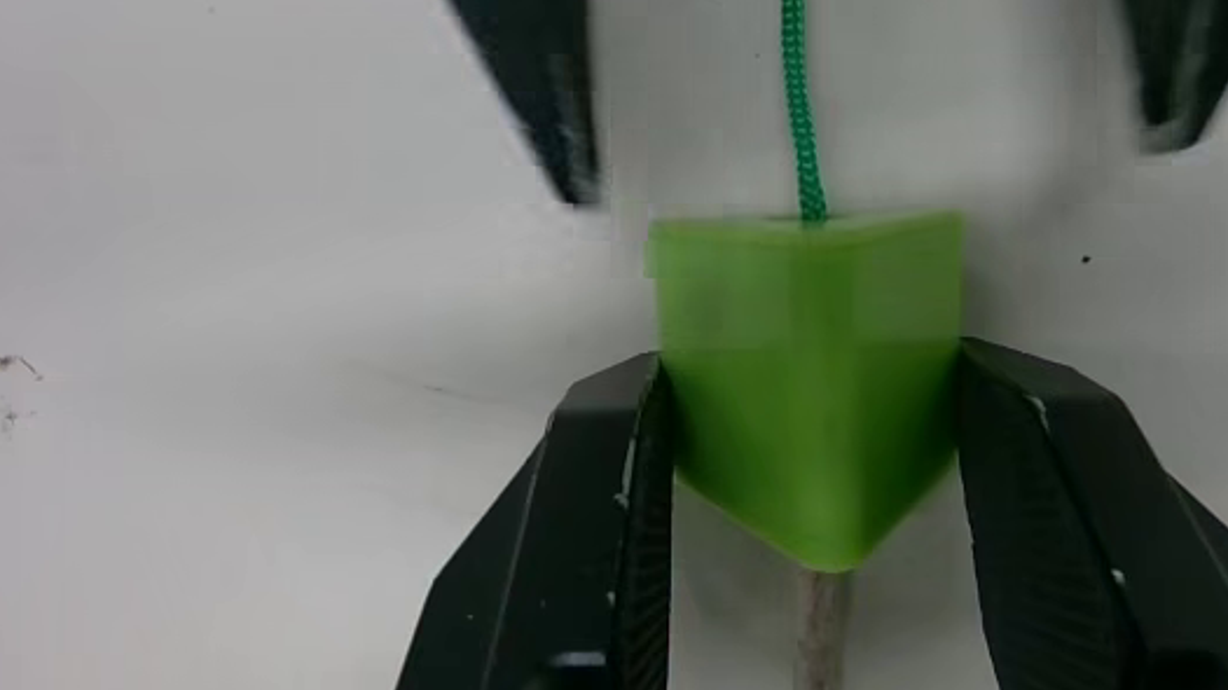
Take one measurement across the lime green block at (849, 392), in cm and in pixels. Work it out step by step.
Physical size ≈ 2.8 cm
Edges: (677, 399), (953, 389)
Size in pixels = √((953 - 677)² + (399 - 389)²) = 276 px
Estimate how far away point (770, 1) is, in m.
0.101
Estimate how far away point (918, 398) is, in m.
0.089
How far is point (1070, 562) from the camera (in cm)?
6.6
